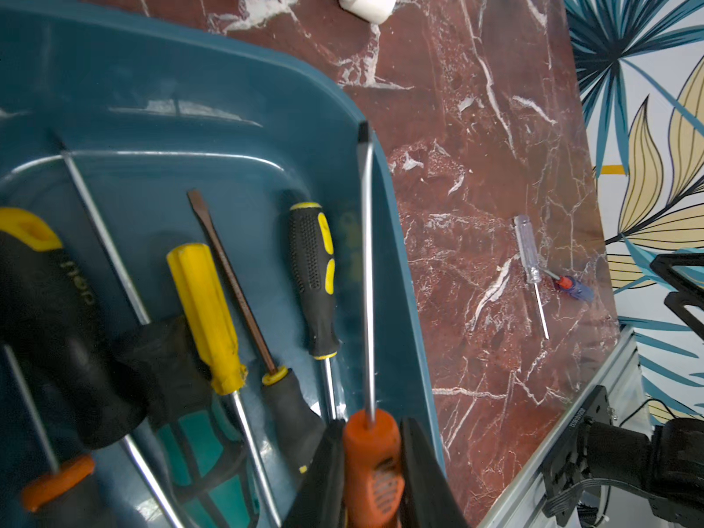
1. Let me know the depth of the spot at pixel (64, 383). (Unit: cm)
11.3
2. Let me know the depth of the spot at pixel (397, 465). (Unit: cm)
6.4
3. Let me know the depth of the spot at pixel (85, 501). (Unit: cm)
11.5
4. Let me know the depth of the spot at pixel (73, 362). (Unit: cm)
11.2
